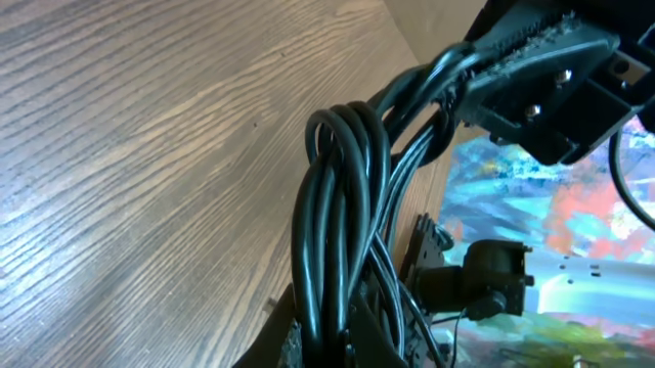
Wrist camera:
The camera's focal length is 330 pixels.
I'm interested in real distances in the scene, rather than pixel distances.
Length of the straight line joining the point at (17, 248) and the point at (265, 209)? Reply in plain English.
They're about 0.20 meters apart.
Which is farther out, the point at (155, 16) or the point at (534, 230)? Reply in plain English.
The point at (534, 230) is deeper.
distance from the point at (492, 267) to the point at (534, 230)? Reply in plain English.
It comes to 0.73 meters.
